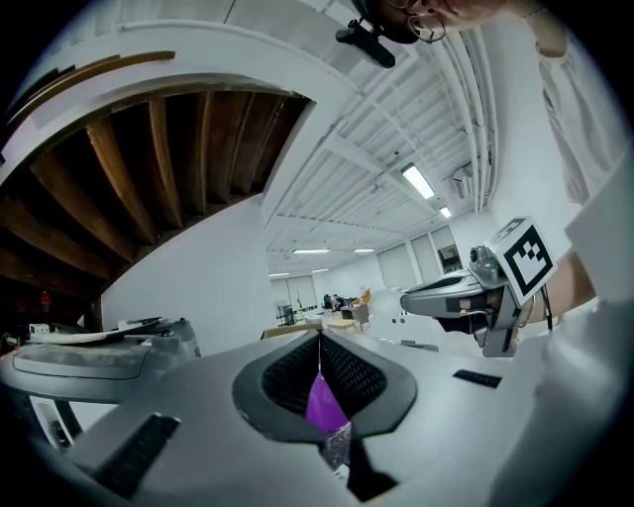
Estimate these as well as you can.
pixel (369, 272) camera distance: 5.12 m
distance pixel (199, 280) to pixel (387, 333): 3.58 m
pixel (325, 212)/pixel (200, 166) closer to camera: pixel (200, 166)
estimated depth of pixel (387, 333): 2.94 m
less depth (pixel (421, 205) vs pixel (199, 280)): pixel (199, 280)
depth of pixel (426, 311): 0.16 m
